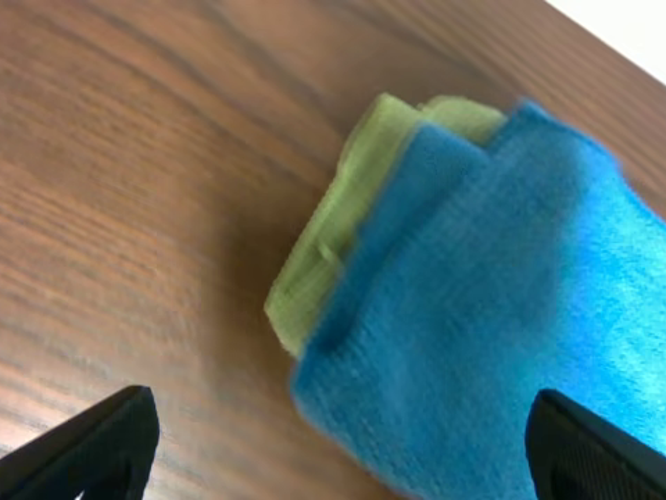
- Relative to my fingertips, how far to the side is the blue cloth @ <523, 286>?
- 60mm to the right
- What distance is the blue cloth @ <523, 286> from the camera at?
- 143mm
